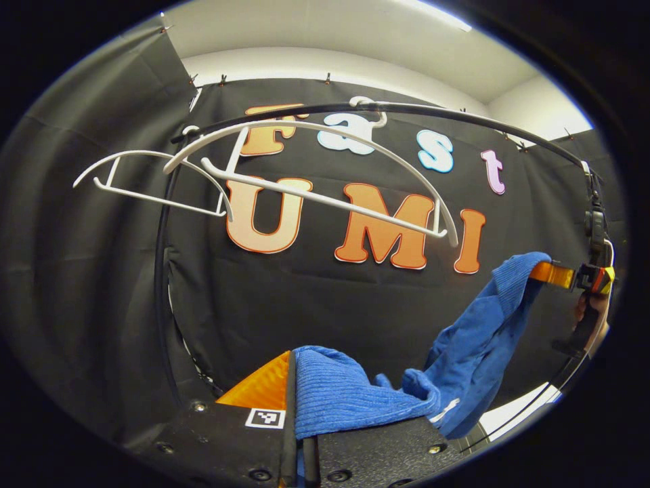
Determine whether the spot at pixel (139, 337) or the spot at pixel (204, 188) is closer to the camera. the spot at pixel (139, 337)
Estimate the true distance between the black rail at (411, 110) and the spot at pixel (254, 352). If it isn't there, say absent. 96.5 cm
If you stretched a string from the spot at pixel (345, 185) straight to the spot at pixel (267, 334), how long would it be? 68.7 cm
